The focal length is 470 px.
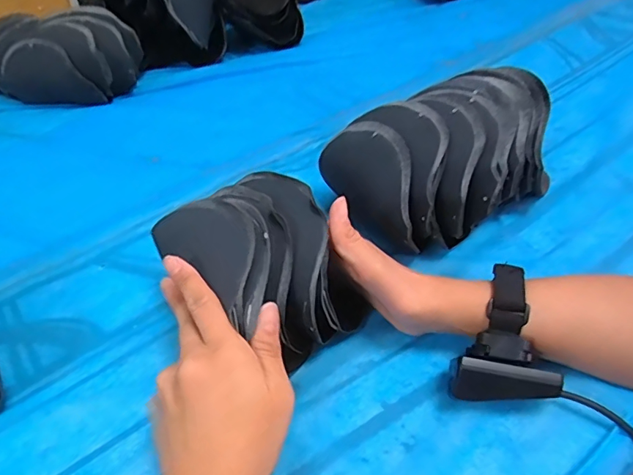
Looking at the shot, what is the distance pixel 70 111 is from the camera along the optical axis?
757 mm

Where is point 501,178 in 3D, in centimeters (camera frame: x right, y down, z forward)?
(15.6, -4.8, 39.4)

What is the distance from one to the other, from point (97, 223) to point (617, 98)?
2.205 feet

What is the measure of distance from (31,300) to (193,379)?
27.8 cm

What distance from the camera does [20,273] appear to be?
0.495m

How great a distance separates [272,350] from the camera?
29.3 cm

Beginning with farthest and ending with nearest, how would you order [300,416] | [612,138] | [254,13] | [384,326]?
[254,13], [612,138], [384,326], [300,416]

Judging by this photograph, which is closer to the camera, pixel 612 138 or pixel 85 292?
pixel 85 292

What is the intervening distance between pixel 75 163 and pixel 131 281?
0.253 metres

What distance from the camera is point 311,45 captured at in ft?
2.927

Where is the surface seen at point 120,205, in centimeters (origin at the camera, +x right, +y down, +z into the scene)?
(-22.6, -3.4, 57.0)

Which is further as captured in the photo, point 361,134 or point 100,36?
point 100,36

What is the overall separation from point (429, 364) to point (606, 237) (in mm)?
232

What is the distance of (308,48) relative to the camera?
34.91 inches

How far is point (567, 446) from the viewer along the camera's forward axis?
29.3 centimetres

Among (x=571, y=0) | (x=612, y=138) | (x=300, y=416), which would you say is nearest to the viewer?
(x=300, y=416)

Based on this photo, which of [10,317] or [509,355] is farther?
[10,317]

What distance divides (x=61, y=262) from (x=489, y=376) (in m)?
0.433

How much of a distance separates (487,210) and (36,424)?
0.398 metres

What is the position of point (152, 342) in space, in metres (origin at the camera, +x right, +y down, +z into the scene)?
(-0.138, 0.091, 0.404)

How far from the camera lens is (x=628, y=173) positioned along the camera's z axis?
0.509m

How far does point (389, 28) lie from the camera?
0.924 meters

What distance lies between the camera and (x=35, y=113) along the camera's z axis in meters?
0.765
